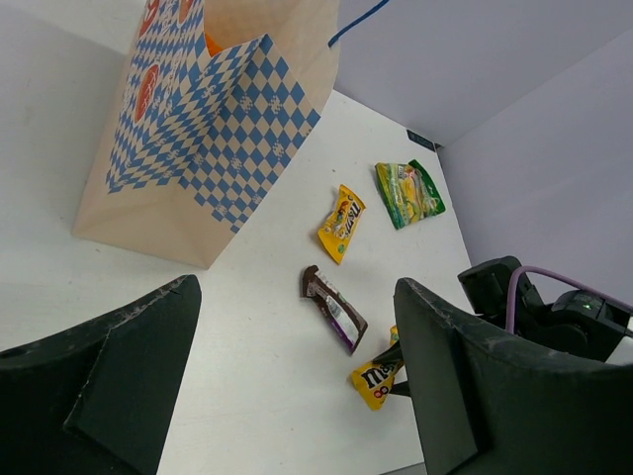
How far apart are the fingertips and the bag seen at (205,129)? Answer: 22.5 centimeters
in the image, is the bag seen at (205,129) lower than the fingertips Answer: no
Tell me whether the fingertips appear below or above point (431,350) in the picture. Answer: above
